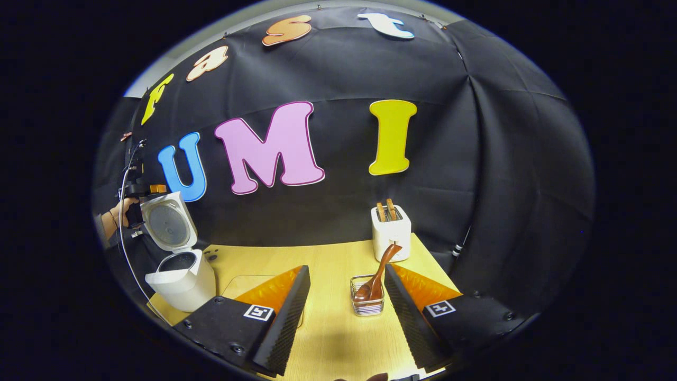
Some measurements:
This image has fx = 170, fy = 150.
Question: what is distance of the yellow wooden tabletop at (x=328, y=317) to the camera
(in centimetres) Just the number.
Answer: 33.3

Question: How far is the spot at pixel (x=228, y=178) from where the picture was taken in centimetres? Just the number.
Answer: 51.3

Question: Give an estimate of the distance between the yellow wooden tabletop at (x=328, y=317) and the spot at pixel (x=403, y=90). (in centimetres) Just the number.
Answer: 81.5

Question: Estimate the distance that separates the spot at pixel (x=386, y=244) and the spot at pixel (x=228, y=178). (in centimetres) Just the number.
Answer: 60.3

Question: Estimate how far from the lens the spot at pixel (x=350, y=84) is. (in centimetres) Just the number.
Answer: 42.9

Question: Looking at this photo, what's the depth of the spot at pixel (x=419, y=184) in centimetres? Just the number.
Answer: 63.6

Question: Judging by depth only, is the spot at pixel (x=418, y=76) nearer to the viewer than the spot at pixel (x=471, y=208)?
Answer: Yes.

